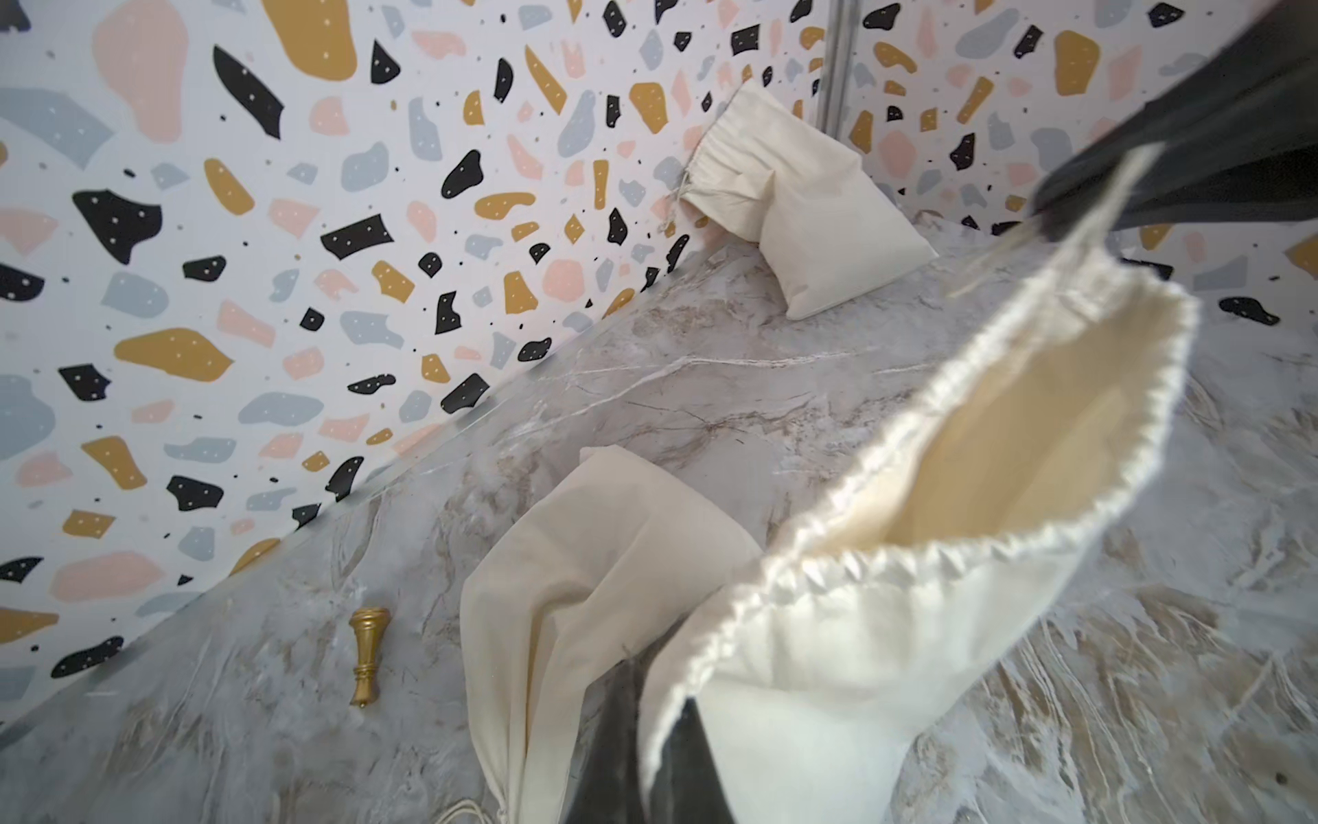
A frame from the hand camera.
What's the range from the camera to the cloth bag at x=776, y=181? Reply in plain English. The cloth bag at x=776, y=181 is at a depth of 22.4 in.
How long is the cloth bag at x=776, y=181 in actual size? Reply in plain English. At its longest, the cloth bag at x=776, y=181 measures roughly 11.0 in.
